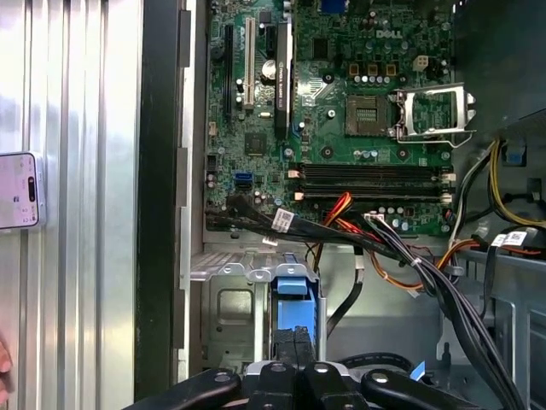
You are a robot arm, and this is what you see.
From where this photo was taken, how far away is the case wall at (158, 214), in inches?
Maybe 6.9 inches.
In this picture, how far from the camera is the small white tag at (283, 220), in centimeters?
About 26.0 centimeters.
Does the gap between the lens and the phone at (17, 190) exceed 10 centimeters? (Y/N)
Y
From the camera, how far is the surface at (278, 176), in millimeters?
About 335 millimeters.
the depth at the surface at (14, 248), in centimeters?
34.9 centimeters or so.
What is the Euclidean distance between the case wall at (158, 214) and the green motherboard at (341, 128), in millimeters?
It comes to 222 millimeters.
